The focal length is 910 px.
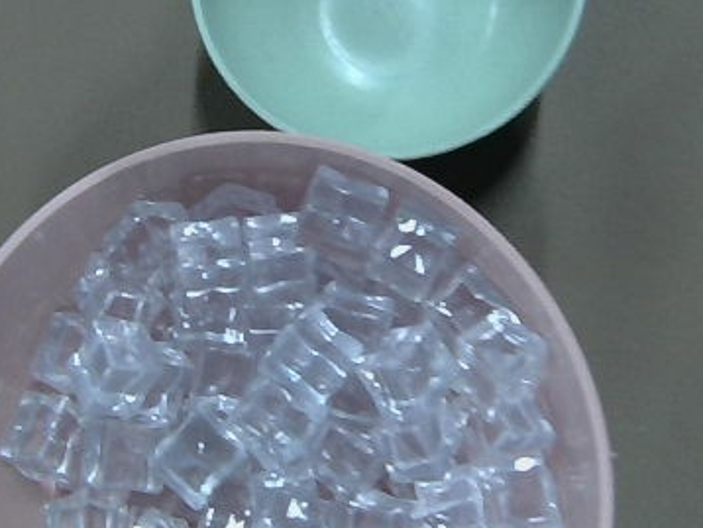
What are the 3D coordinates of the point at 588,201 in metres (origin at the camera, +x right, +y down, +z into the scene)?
(0.091, -0.024, 0.352)

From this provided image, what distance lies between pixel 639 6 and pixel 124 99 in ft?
0.681

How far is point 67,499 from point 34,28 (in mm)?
189

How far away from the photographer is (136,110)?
36.2 cm

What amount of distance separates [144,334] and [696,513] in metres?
0.213

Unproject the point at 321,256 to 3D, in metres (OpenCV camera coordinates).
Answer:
(-0.010, -0.003, 0.291)

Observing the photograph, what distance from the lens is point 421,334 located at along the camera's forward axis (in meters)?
0.287

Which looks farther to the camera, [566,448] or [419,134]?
[419,134]

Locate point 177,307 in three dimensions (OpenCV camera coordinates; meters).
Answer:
(-0.058, 0.014, 0.304)

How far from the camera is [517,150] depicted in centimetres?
35.4

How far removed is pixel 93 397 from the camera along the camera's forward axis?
0.303m

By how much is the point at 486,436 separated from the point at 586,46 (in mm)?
162

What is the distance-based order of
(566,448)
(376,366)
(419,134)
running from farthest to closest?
(419,134) → (376,366) → (566,448)

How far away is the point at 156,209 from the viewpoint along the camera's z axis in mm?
295

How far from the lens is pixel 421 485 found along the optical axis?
11.78 inches

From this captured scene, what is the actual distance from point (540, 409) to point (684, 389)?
0.099 m

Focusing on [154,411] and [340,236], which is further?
[154,411]

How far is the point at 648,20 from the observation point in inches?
13.87

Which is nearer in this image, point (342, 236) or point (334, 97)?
point (342, 236)

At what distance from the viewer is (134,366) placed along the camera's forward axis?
306mm

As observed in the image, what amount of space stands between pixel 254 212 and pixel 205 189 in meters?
0.017

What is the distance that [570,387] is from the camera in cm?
26.3

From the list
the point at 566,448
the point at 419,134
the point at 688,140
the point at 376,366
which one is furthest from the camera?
the point at 688,140
